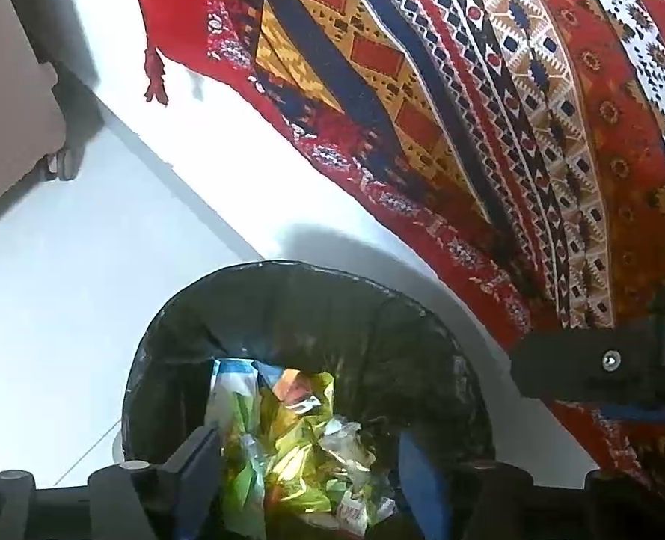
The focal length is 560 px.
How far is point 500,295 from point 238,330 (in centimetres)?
25.4

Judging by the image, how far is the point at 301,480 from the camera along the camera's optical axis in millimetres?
514

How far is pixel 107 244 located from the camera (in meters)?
0.81

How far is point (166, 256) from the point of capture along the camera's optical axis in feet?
2.69

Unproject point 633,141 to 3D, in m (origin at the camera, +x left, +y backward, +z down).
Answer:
(-0.124, -0.203, -0.054)

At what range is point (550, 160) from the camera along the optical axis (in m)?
0.24

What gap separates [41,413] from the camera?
72.4 centimetres

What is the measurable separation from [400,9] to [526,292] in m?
0.18

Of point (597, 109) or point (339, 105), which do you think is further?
point (339, 105)

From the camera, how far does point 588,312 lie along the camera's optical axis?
0.908 feet

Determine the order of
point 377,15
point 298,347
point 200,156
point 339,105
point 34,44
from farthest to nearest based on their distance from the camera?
point 34,44
point 200,156
point 298,347
point 339,105
point 377,15

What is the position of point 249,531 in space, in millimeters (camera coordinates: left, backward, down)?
(76, -471, 240)

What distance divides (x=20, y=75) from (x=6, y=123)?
0.08 m

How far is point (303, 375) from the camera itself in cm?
54.7

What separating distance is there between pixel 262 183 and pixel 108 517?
51.5 cm

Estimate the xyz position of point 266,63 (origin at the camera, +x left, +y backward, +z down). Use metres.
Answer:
(0.038, -0.318, -0.124)

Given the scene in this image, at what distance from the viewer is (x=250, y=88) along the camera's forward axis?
362 millimetres

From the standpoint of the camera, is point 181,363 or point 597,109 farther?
point 181,363

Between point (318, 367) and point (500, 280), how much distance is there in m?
0.25

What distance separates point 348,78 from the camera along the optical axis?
28.9 centimetres

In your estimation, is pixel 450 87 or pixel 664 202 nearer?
pixel 664 202

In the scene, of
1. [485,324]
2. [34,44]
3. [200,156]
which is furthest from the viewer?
[34,44]

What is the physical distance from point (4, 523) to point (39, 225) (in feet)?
2.80
